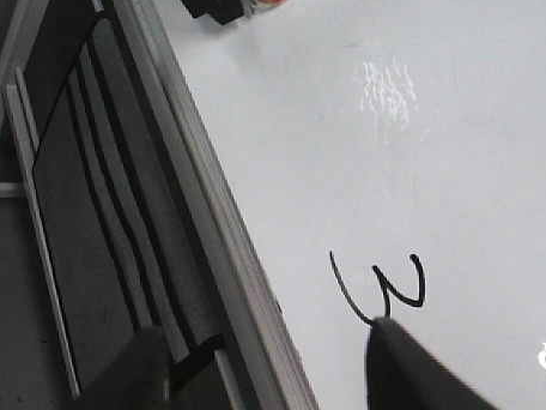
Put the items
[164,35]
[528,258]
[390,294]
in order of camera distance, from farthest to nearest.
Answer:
[164,35] > [390,294] > [528,258]

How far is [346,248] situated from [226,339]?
151 mm

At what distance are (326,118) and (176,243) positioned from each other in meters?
0.190

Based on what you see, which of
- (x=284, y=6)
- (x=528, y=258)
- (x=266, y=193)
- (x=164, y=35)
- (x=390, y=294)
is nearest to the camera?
(x=528, y=258)

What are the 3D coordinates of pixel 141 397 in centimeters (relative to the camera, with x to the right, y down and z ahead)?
(-2.0, 2.9, 8.8)

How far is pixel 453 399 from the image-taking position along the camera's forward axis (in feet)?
0.272

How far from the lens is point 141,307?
0.561 metres

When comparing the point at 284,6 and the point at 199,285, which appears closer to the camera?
the point at 284,6

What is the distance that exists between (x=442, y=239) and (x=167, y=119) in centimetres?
24.7

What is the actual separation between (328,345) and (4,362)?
910 millimetres

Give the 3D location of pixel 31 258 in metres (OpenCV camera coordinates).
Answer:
(-0.500, 0.110, 1.221)

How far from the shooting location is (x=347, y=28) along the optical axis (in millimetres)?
421

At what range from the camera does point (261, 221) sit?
40.7 cm

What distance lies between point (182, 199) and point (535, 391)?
1.032ft

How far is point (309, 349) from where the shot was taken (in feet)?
1.207

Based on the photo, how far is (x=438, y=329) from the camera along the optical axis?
0.340 metres

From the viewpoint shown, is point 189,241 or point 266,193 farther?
point 189,241

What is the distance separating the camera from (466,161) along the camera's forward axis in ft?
1.183

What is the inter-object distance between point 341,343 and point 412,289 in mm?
54

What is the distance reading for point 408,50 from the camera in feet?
1.303

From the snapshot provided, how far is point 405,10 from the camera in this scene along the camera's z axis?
0.407m

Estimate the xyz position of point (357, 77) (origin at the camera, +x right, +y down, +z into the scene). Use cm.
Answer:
(5.9, -8.8, 40.7)

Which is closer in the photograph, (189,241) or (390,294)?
(390,294)
